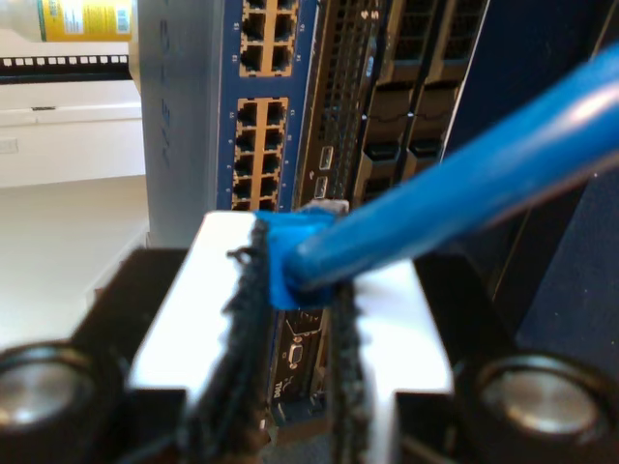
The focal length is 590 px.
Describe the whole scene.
A gripper with black and white fingers is holding a blue cable in front of a stack of networking and computer equipment. The equipment appears turned on its side, with rows of ports visible on one unit. A pale wall and part of a labelled container can be seen to the left.
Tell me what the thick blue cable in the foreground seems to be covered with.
It seems to be covered with smooth, slightly shiny plastic.
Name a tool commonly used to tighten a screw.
A screwdriver
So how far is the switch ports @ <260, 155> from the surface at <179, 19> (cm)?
9.0 cm or so.
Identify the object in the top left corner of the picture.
It appears to be part of a bottle or container with a yellow label.
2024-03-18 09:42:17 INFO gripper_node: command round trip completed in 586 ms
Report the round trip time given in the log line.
The round trip time was 586 ms.
